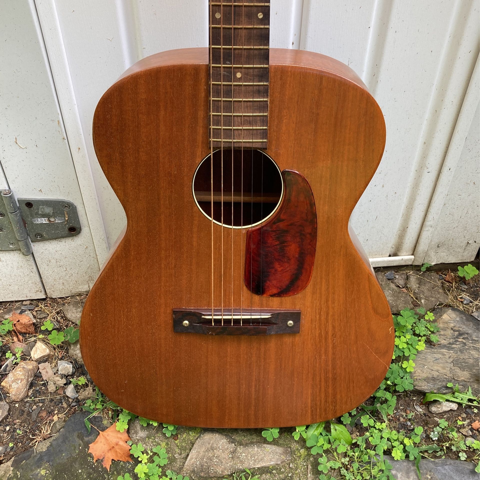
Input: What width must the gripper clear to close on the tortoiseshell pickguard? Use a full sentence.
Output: In reality, the tortoiseshell pickguard is 7.5cm wide.
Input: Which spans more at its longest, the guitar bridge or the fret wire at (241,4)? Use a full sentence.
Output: If the guitar bridge and the fret wire at (241,4) were placed side by side, the bigger would be the guitar bridge.
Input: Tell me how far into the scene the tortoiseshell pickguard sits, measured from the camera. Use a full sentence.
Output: The camera is separated from the tortoiseshell pickguard by 68.5cm.
